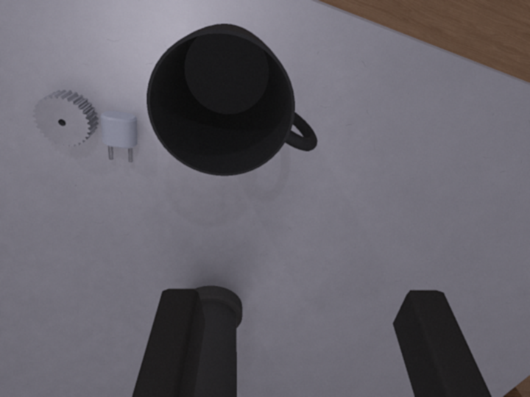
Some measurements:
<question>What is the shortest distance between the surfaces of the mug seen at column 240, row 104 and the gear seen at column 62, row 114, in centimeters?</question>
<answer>Roughly 9 cm.</answer>
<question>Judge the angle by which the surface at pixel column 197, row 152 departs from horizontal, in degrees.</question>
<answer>Roughly 88°.</answer>
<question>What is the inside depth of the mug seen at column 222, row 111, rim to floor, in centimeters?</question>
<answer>Roughly 11 cm.</answer>
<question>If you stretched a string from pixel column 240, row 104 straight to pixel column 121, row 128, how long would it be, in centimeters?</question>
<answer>Roughly 11 cm.</answer>
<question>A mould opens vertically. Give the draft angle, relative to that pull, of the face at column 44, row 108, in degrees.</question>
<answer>Roughly 90°.</answer>
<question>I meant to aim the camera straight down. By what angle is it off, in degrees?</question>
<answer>Roughly 32°.</answer>
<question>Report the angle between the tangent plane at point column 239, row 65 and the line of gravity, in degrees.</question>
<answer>Roughly 90°.</answer>
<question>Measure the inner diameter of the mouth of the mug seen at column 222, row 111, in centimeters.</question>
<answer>Roughly 9 cm.</answer>
